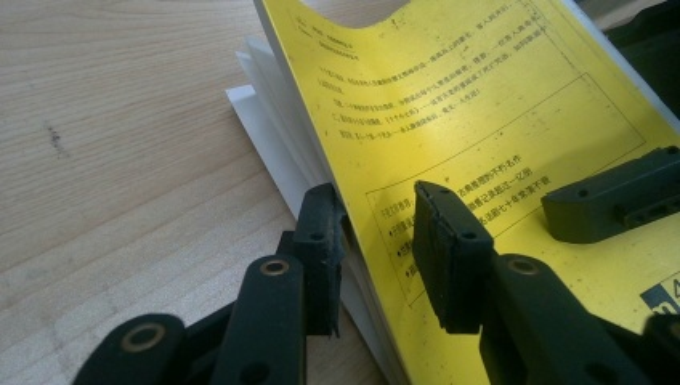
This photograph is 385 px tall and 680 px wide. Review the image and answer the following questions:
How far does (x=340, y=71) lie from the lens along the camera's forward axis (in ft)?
0.464

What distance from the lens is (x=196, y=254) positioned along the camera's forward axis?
0.403ft

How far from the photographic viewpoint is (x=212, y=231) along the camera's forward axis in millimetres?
128

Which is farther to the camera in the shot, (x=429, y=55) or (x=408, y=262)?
(x=429, y=55)

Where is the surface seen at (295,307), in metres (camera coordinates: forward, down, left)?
(0.061, 0.020, 0.008)

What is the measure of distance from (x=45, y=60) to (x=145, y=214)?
3.38 inches

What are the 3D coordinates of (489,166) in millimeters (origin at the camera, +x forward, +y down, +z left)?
(149, -11, -64)

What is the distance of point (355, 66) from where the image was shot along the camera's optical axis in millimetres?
156

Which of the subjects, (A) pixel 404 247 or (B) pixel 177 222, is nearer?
(A) pixel 404 247

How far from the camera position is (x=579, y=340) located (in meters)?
0.051

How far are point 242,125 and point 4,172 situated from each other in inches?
3.33

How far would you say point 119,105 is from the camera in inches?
5.65

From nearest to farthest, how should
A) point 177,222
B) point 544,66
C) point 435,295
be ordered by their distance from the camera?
point 435,295 < point 177,222 < point 544,66

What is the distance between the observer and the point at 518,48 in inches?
6.20

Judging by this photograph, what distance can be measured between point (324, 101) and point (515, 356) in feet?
0.287

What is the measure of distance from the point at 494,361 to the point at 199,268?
9.6 centimetres

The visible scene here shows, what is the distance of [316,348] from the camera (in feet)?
0.385

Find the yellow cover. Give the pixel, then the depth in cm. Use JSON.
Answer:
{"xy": [481, 97], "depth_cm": 15.8}
